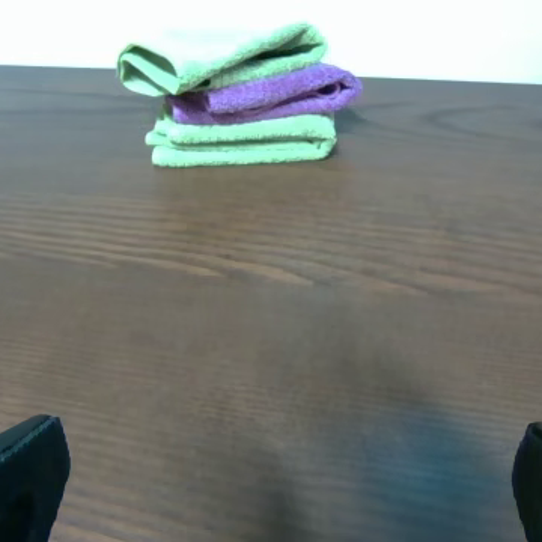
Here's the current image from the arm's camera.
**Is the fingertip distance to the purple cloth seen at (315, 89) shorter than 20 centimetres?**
No

